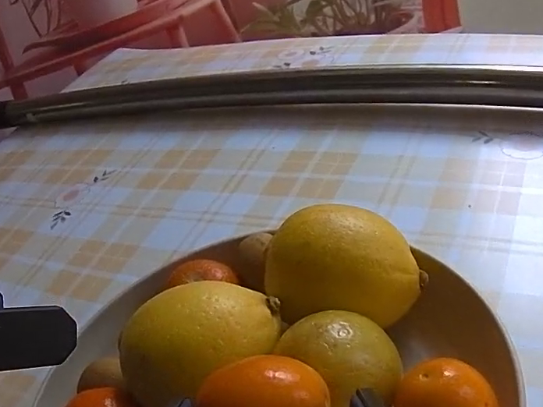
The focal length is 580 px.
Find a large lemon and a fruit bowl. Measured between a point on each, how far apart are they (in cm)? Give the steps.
Large lemon: at (334, 255), depth ≈ 21.8 cm
Fruit bowl: at (451, 322), depth ≈ 22.5 cm
Gap in the image plane ≈ 5.5 cm
Depth gap = 22.5 - 21.8 = 0.7 cm
Straight-line distance = √(gap in the image plane² + depth gap²) = √(5.5² + 0.7²) = 5.5 cm
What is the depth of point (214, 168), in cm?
39.8
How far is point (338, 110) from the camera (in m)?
0.408
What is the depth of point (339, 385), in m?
0.185
